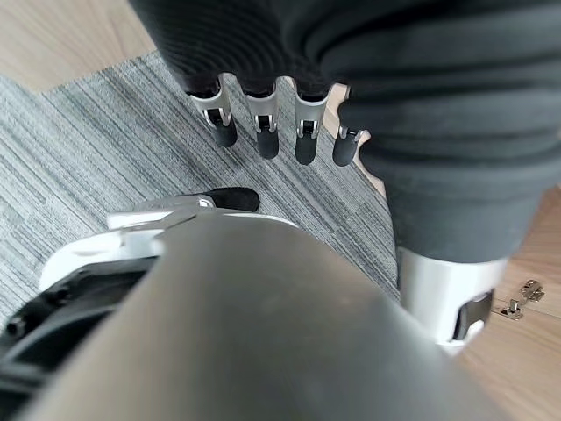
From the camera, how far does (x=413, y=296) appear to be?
7.2cm

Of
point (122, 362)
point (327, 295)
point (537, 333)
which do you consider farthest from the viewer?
point (537, 333)

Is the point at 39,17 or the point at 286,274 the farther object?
the point at 39,17

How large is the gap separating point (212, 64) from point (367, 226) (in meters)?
0.622

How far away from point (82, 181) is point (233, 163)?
0.296 metres

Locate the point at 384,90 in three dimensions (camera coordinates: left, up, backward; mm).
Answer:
(-19, 26, -53)

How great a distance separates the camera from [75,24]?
0.394 m

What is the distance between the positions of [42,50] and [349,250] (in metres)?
0.656

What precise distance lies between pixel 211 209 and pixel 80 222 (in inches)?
20.31

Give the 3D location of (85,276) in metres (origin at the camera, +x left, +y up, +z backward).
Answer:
(0.069, -0.018, -0.095)

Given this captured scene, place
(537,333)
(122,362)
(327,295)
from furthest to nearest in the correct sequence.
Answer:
(537,333), (327,295), (122,362)

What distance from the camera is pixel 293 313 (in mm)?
78

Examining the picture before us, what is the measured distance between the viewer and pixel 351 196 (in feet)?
2.139

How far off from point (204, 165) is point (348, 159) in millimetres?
476

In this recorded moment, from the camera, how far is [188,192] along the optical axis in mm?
585

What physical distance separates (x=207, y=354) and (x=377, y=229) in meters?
0.650

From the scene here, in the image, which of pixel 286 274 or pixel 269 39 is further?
pixel 286 274

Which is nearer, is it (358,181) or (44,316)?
(44,316)

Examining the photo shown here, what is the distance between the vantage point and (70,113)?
537mm

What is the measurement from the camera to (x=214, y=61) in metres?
0.082

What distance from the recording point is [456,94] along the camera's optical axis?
44 millimetres

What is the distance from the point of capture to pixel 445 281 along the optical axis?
64 millimetres

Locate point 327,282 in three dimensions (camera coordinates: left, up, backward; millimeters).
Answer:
(-14, -19, -92)
